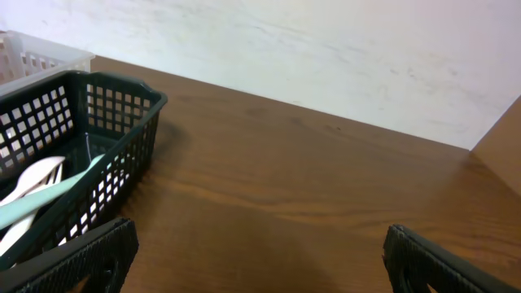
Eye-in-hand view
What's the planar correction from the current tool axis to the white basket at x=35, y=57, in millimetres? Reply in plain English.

Aligning the claw with the white basket at x=35, y=57 in the gripper frame takes 307 millimetres to the left and 32 millimetres up.

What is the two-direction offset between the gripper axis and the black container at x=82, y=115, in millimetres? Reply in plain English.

The in-plane displacement from the gripper axis to the black container at x=82, y=115 amounts to 227 millimetres to the left and 33 millimetres down.

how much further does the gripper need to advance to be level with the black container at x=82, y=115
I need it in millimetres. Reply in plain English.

The fingertips would draw level with the black container at x=82, y=115 after a forward move of 249 millimetres.

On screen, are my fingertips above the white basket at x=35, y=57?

No.

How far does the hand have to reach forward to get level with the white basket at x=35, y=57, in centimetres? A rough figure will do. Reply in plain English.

Measured along the approach axis, the fingertips are short of the white basket at x=35, y=57 by 30 centimetres.

